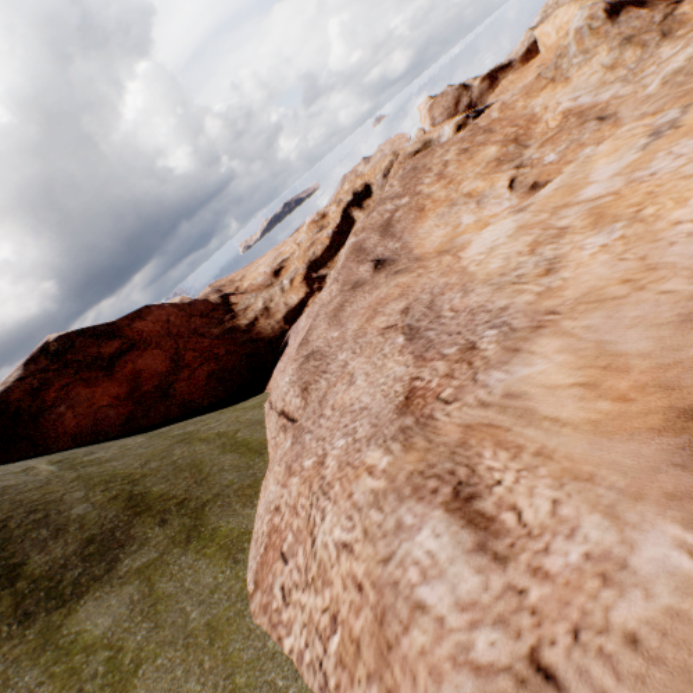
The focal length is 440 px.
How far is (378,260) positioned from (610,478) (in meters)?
16.0

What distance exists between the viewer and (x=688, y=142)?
33.7 ft

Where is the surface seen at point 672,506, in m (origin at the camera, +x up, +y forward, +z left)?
(-1.42, 4.06, -2.85)

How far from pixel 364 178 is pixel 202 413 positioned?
32921 mm

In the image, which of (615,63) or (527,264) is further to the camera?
(615,63)

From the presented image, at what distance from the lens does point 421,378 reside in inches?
330

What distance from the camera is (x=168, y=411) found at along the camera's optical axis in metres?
24.5

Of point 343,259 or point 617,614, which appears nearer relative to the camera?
point 617,614

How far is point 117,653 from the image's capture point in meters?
7.02

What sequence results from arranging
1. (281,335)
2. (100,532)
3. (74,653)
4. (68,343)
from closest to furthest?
(74,653), (100,532), (68,343), (281,335)

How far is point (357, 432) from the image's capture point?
7902 millimetres

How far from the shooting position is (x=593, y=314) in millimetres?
7460

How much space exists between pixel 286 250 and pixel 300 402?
37.0 meters

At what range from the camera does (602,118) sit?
19.1 m

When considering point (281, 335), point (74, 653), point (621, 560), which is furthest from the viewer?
point (281, 335)

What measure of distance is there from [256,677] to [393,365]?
6.07 m

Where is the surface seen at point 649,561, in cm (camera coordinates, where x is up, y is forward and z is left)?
(-173, 363, -239)

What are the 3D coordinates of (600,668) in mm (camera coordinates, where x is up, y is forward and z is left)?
(-2361, 3244, -1845)

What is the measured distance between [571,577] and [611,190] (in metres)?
9.52

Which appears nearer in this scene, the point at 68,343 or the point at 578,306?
the point at 578,306

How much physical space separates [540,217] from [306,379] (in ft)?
23.8

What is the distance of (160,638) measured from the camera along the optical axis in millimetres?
7090

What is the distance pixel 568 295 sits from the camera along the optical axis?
8.29 metres
